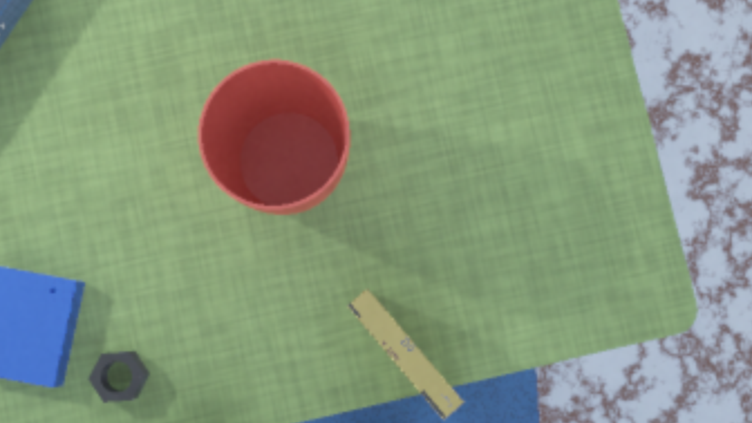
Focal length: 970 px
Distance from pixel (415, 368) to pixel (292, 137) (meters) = 0.181
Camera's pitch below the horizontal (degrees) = 84
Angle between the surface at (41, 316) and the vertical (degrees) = 90
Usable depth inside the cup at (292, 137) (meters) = 0.098
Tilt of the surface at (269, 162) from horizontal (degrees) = 0
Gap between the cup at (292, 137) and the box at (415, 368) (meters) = 0.062
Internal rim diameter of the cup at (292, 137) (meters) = 0.085
